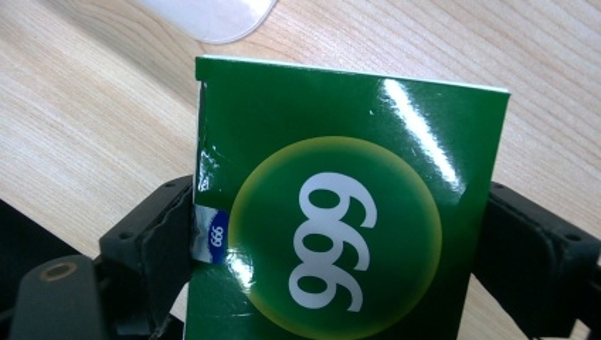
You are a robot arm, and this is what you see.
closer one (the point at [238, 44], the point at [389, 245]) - The point at [389, 245].
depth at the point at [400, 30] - 5.6 inches.
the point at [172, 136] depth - 6.1 inches.
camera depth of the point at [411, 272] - 2.8 inches.
